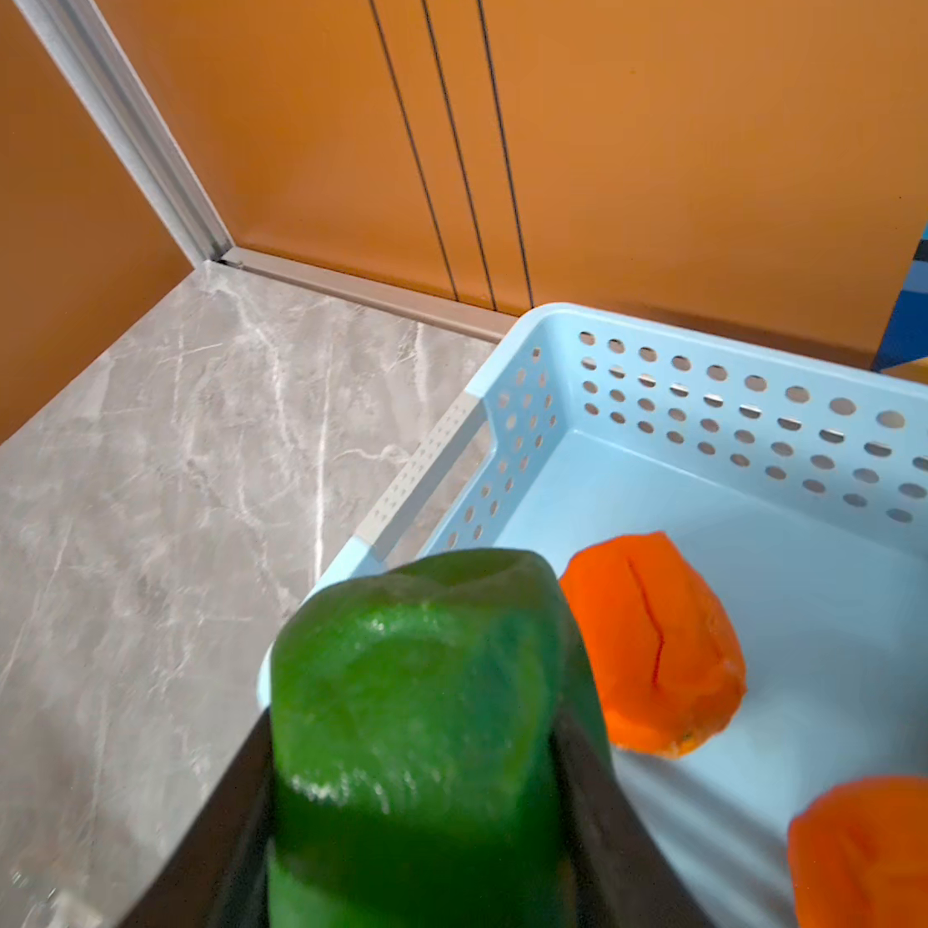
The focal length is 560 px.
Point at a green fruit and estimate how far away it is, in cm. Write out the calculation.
Position in the image: (428, 665)
Edge pixels: (274, 739), (605, 736)
Size in the image = √((605 − 274)² + (739 − 736)²) = 331 px
True size ≈ 5.0 cm
Depth = focal length × true size / size in the image = 560 × 5.0 / 331 = 8.5 cm
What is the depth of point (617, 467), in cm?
30.5
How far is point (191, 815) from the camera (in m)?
0.263
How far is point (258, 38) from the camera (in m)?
0.398
